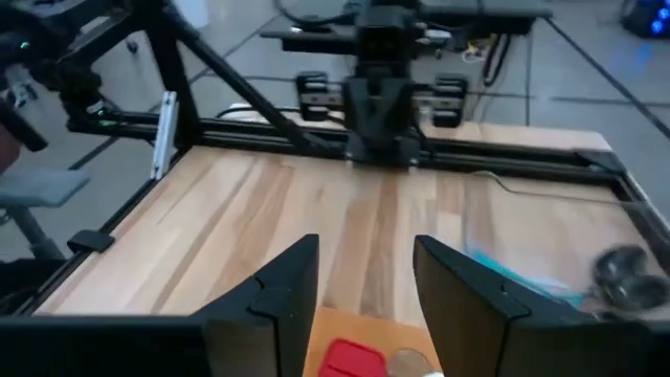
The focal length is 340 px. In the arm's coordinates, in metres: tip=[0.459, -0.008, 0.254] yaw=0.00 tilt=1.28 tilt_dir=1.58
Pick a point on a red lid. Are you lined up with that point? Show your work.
Red lid: at (351, 359)
Spot straight below the gripper: below the image
Offset right in the image ~ 0.001 m
Offset up in the image ~ 0.053 m
Image right, in the arm's axes = (cos(yaw), sin(yaw)) = (cos(0.00), sin(0.00)) = (1.000, 0.000)
Image up, in the arm's axes = (-sin(yaw), cos(yaw)) = (0.000, 1.000)
Move = offset right * image right + offset up * image up = 0.001 * (1.000, 0.000) + 0.053 * (0.000, 1.000) = (0.001, 0.053) m
New position = tip + move = (0.459, -0.008) + (0.001, 0.053) = (0.460, 0.045) m
Length of the move = sqrt(0.001**2 + 0.053**2) = 0.053 m
Lined up (within 0.02 m)? 0.053 >= 0.02, so no
